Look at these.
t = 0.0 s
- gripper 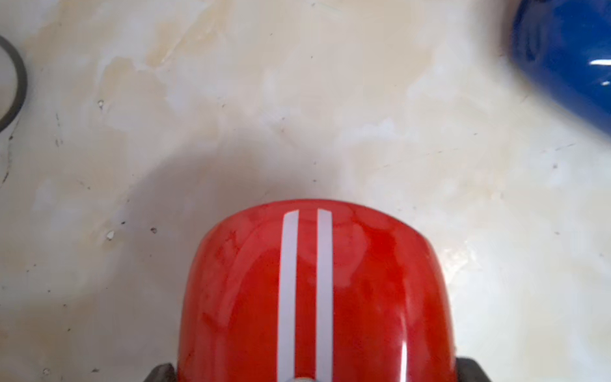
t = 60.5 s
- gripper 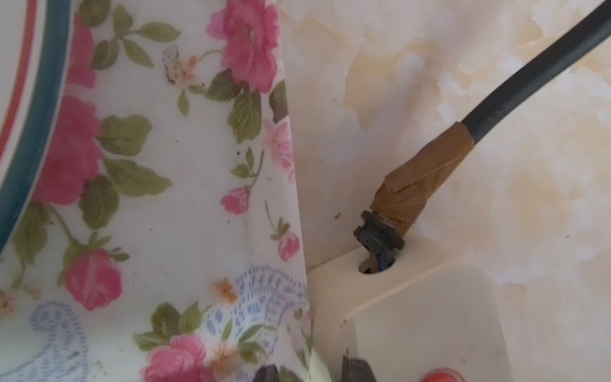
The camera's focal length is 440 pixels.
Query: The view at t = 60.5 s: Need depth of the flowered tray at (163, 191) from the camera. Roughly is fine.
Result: approximately 0.11 m
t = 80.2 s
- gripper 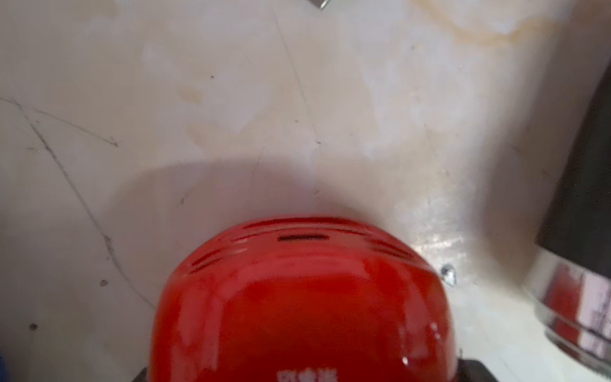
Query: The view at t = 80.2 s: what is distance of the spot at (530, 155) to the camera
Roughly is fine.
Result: approximately 0.10 m
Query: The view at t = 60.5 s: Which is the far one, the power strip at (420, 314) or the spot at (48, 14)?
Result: the power strip at (420, 314)
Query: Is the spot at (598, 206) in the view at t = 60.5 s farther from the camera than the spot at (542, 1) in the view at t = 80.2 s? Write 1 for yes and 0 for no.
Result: 1
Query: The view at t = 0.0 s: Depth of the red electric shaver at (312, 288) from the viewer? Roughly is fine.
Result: approximately 0.08 m
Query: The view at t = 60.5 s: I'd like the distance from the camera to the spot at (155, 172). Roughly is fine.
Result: approximately 0.11 m
